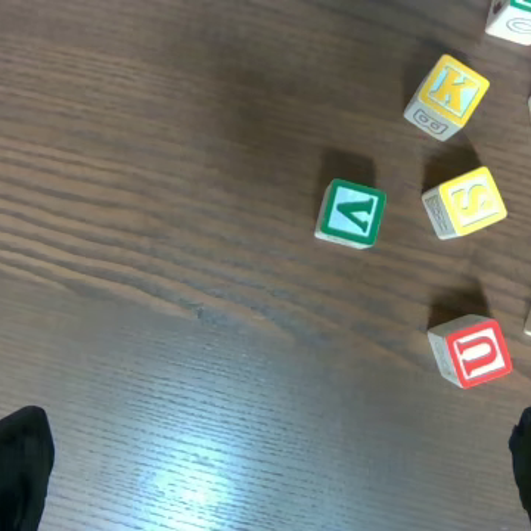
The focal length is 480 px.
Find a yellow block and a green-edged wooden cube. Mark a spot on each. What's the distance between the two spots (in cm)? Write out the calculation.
Yellow block: pixel (453, 90), depth ≈ 26.0 cm
Green-edged wooden cube: pixel (354, 201), depth ≈ 25.7 cm
Gap in the image plane ≈ 8.2 cm
Depth gap = 26.0 − 25.7 = 0.3 cm
Straight-line distance = √(gap in the image plane² + depth gap²) = √(8.2² + 0.3²) = 8.2 cm
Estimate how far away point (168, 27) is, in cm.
28.8
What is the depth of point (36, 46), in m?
0.29
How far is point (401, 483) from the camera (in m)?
0.28
